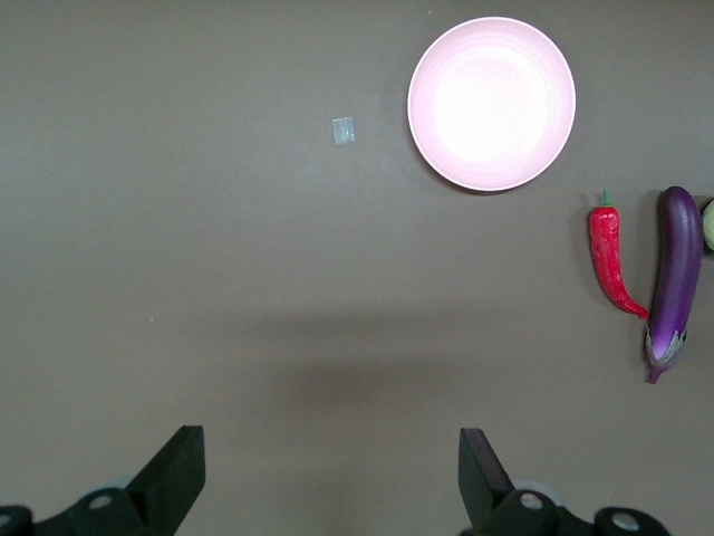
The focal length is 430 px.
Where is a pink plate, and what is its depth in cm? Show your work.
Location: (492, 89)
Endpoints: (431, 164), (552, 43)
Size in the image = √((552 - 431)² + (164 - 43)²) = 171 px
Physical size ≈ 19.4 cm
Distance from the camera = focal length × physical size / size in the image = 430 × 19.4 / 171 = 48.8 cm
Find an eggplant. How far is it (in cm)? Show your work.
Location: (681, 218)
Endpoints: (667, 369), (684, 189)
Size in the image = √((684 - 667)² + (369 - 189)²) = 181 px
Physical size ≈ 22.4 cm
Distance from the camera = focal length × physical size / size in the image = 430 × 22.4 / 181 = 53.2 cm
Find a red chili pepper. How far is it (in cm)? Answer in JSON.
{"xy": [604, 217], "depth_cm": 51.4}
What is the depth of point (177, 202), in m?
0.55
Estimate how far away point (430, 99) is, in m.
0.51
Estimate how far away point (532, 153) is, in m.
0.52
